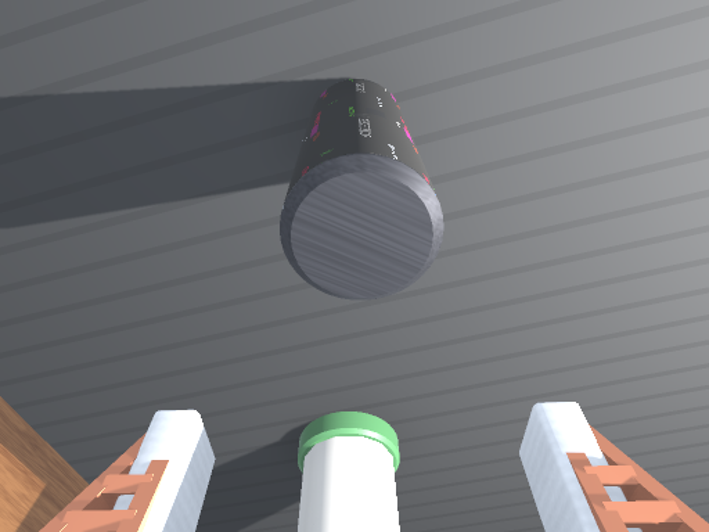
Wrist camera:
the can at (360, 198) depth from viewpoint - 13 cm
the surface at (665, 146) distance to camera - 26 cm
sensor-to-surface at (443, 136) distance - 26 cm
